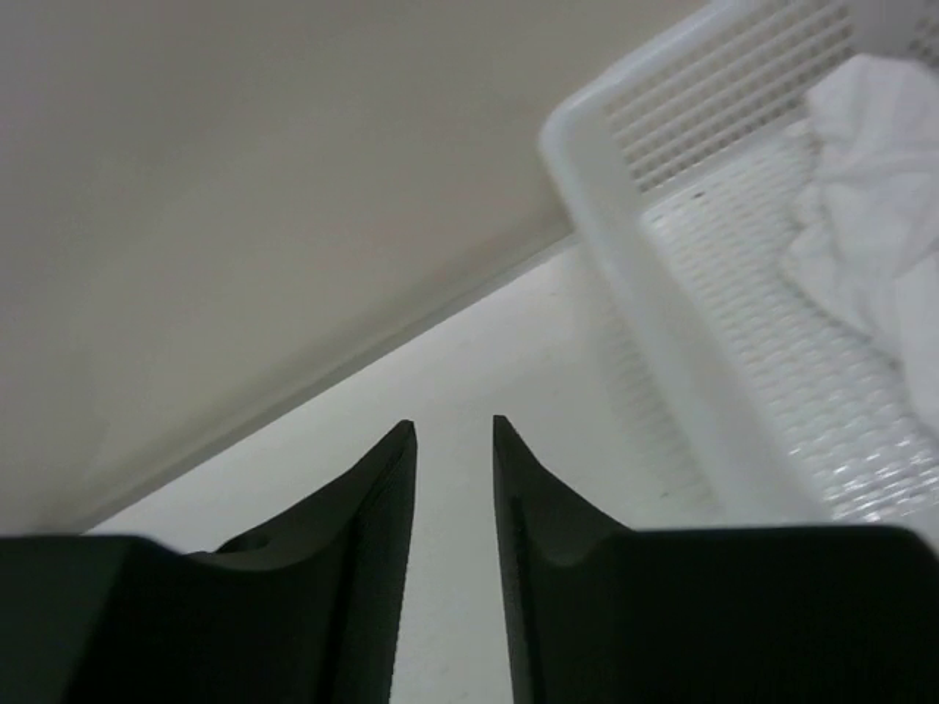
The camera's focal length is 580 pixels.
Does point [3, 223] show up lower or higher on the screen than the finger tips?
higher
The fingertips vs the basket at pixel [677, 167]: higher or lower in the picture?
lower
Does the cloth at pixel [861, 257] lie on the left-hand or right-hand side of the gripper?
right
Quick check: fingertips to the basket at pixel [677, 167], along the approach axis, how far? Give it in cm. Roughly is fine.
30 cm
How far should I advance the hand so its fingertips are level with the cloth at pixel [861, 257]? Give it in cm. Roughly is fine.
19 cm
